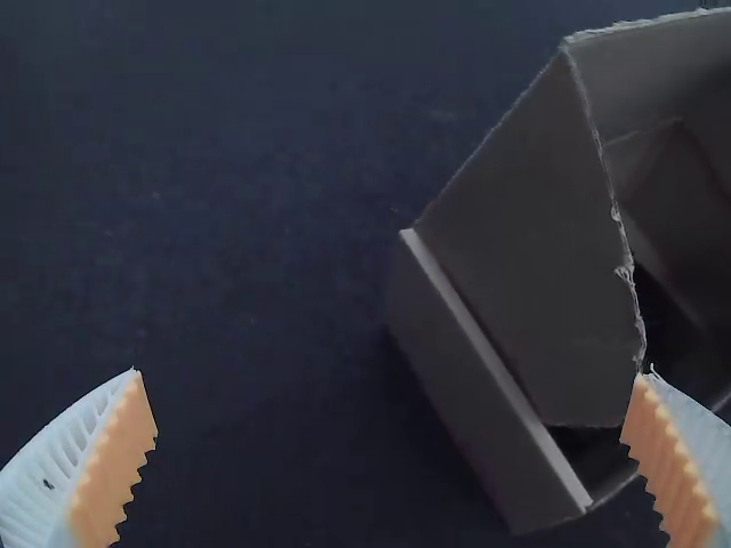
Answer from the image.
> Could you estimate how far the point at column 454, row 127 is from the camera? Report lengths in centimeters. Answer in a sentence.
The point at column 454, row 127 appears at a camera distance of 38.7 centimeters.
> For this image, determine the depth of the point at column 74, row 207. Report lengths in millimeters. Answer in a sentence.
From the lens, the point at column 74, row 207 is about 334 millimeters away.
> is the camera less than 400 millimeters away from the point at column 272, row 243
yes
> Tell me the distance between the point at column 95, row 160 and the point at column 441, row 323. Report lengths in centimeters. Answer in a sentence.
The estimated distance from the point at column 441, row 323 to the point at column 95, row 160 is 25.2 centimeters.
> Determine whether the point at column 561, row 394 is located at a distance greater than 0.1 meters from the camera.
yes
